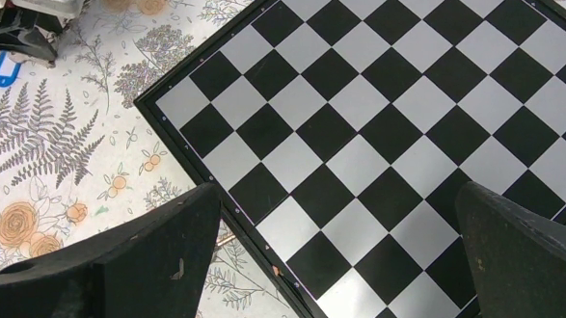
Q1. Depth of the blue tag from the viewer?
A1. 41.1 centimetres

Q2. Distance from the jaw tips to the chessboard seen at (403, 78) along the approach axis?
A2. 17.2 centimetres

Q3. Does the chessboard sit on the left-hand side of the gripper in this picture?
A3. No

Q4. Is the blue tag right of the gripper or left of it?
A4. Left

